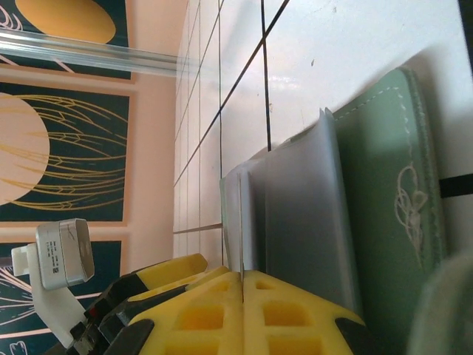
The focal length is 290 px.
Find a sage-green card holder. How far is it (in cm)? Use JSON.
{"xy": [383, 132], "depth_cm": 7.1}
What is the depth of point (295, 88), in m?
0.13
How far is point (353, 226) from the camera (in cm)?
8.1
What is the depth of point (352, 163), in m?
0.08
